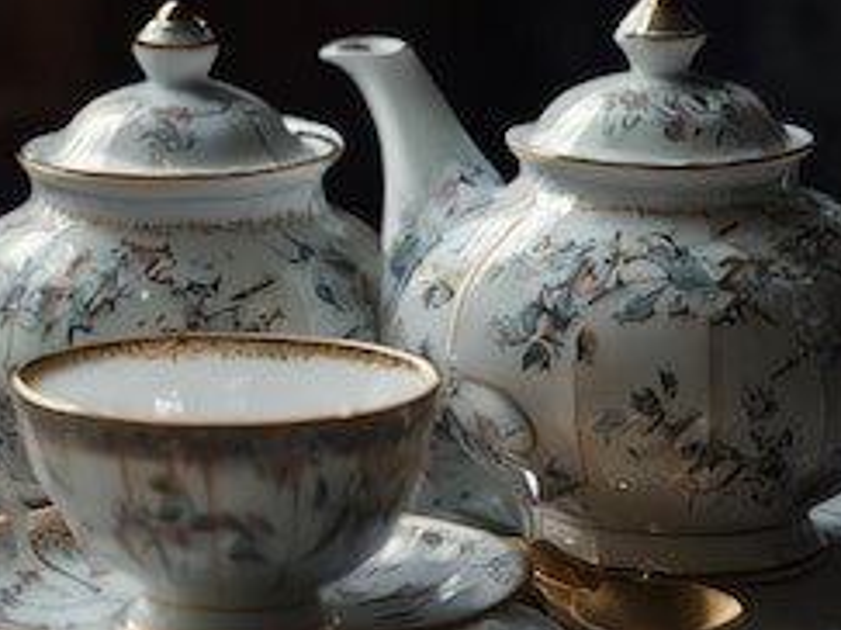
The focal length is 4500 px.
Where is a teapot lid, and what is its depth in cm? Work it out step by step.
Location: (178, 115)
Opposite edges: (32, 140), (340, 140)
Size in pixels = 340 - 32 = 308 px
Physical size ~ 7.3 cm
Distance = focal length * physical size / size in pixels = 4500 * 7.3 / 308 = 106.7 cm
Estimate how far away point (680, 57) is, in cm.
104.7
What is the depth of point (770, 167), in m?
1.035
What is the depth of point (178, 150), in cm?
106.2
